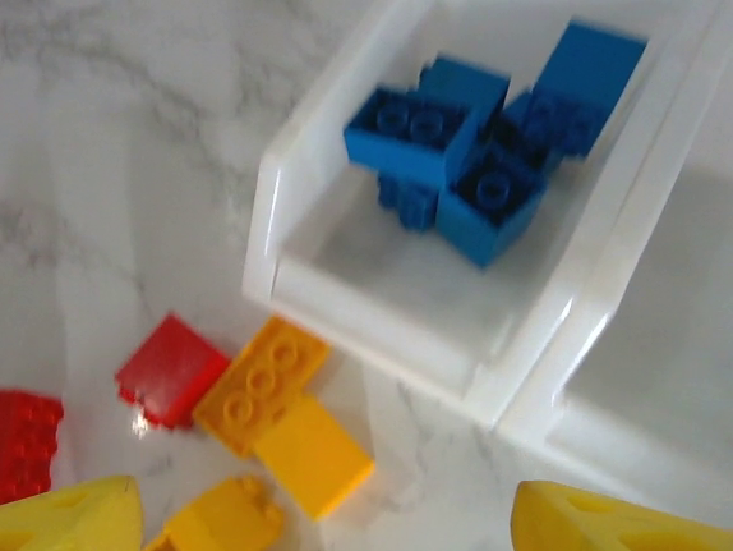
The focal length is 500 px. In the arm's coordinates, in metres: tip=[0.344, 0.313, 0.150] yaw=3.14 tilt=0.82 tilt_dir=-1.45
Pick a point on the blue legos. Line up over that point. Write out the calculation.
Blue legos: at (479, 139)
Spot straight below the gripper: (368, 510)
Offset right in the image ≈ 0.055 m
Offset up in the image ≈ 0.147 m
Image right, in the arm's axes = (cos(yaw), sin(yaw)) = (cos(3.14), sin(3.14)) = (-1.000, 0.002)
Image up, in the arm's axes = (-sin(yaw), cos(yaw)) = (-0.002, -1.000)
Move = offset right × image right + offset up × image up = 0.055 × (-1.000, 0.002) + 0.147 × (-0.002, -1.000) = (-0.055, -0.147) m
Target = tip + move = (0.344, 0.313) + (-0.055, -0.147) = (0.289, 0.166) m
Distance to move = √((-0.055)² + (-0.147)²) = 0.157 m
Lined up already (within 0.02 m)? 0.157 ≥ 0.02, so no
